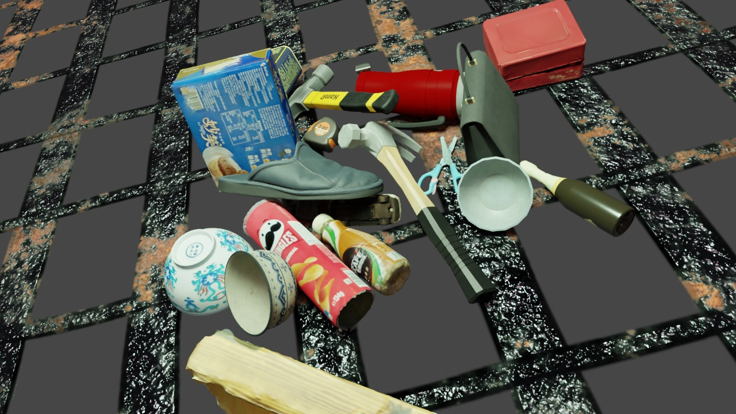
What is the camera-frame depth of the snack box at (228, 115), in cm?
87.0
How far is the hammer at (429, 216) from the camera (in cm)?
76.8
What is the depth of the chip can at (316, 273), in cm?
75.5
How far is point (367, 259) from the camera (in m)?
0.730
